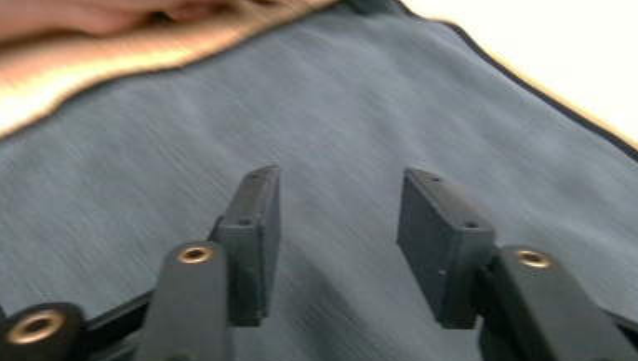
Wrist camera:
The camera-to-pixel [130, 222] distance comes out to 153 mm.
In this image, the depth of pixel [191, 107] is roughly 194 mm.
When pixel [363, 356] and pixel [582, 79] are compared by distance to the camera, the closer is pixel [363, 356].
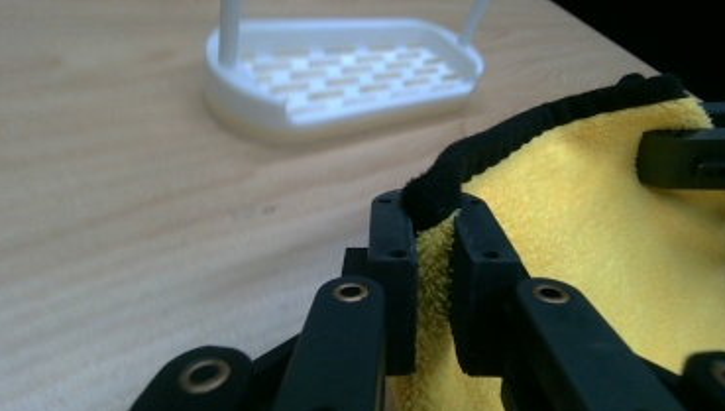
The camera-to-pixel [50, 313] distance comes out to 124 mm.
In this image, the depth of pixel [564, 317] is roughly 63 mm.
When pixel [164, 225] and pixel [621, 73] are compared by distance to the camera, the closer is pixel [164, 225].
